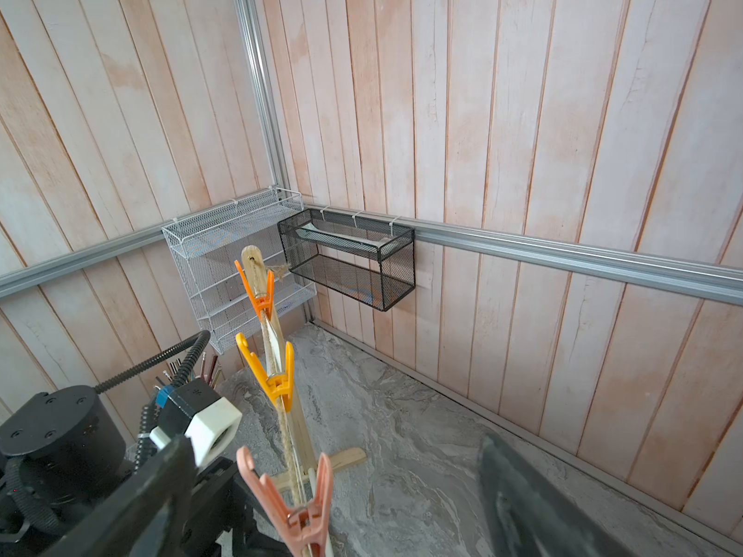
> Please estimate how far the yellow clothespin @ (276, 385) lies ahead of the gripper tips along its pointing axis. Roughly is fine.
Approximately 12 cm.
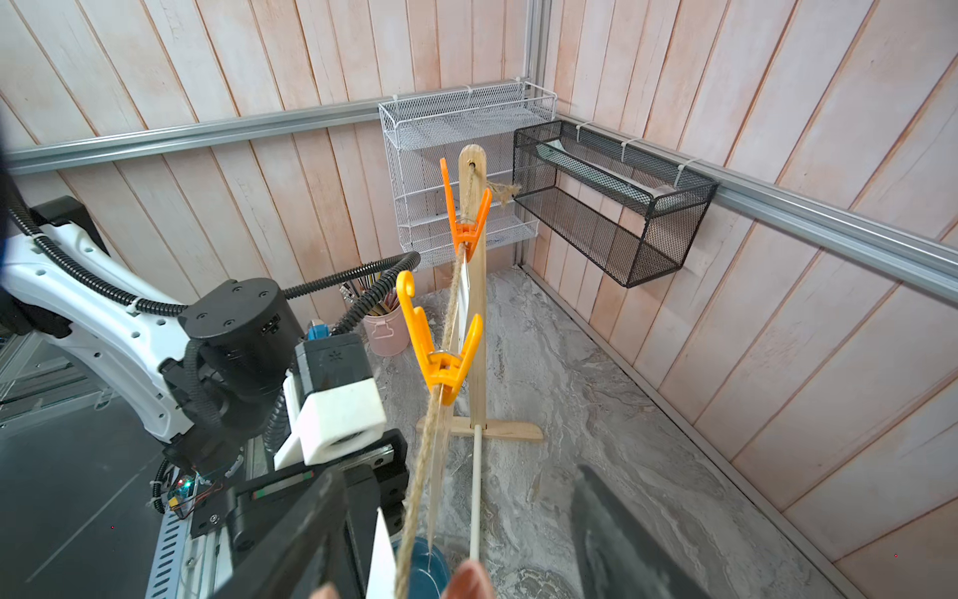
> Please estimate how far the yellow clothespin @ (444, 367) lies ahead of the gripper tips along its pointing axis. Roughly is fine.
Approximately 7 cm.
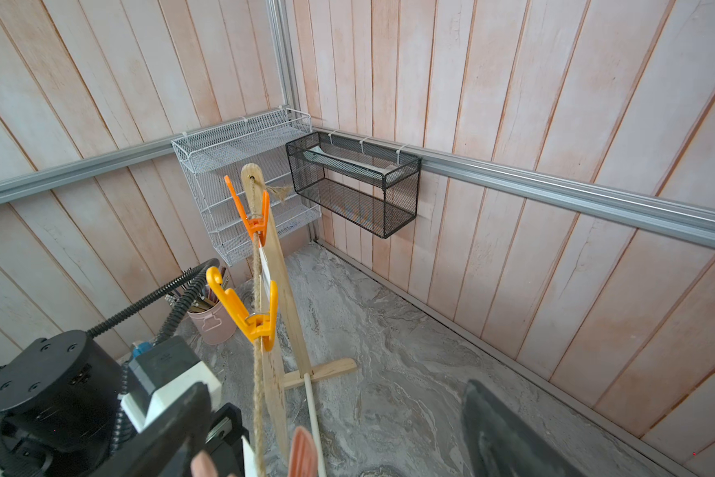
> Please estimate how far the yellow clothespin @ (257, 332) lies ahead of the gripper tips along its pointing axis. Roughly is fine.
Approximately 8 cm.
